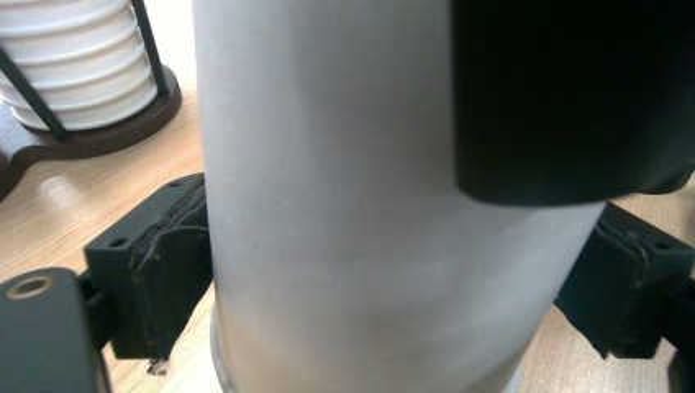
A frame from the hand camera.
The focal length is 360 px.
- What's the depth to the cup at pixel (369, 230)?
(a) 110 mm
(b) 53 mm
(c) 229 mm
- b
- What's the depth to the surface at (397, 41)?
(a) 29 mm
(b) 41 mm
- b
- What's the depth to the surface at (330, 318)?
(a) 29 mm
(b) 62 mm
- b
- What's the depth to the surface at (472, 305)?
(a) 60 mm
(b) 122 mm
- a
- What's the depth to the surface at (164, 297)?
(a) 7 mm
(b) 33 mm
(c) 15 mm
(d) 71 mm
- d
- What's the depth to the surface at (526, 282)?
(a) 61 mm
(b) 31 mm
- a
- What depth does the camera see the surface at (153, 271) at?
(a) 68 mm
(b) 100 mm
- a
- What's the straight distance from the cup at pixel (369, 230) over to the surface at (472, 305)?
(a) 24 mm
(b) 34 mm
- a
